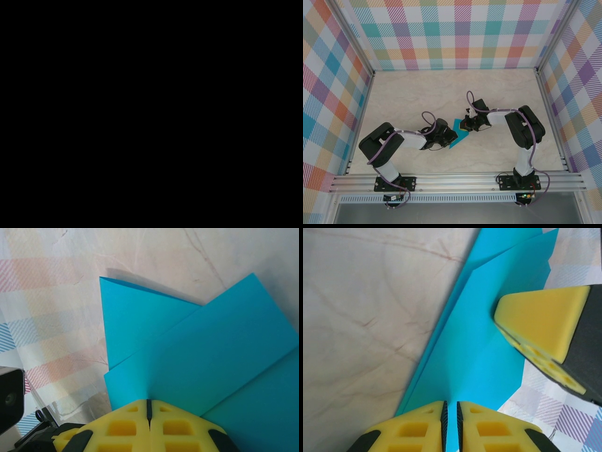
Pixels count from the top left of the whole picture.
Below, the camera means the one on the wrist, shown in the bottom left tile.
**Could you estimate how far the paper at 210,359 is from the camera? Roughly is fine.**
58 mm

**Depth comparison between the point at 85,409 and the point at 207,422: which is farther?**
the point at 85,409

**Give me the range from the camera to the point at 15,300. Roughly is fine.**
289 mm

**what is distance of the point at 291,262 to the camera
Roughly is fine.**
38 mm

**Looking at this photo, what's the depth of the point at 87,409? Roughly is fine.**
189 mm

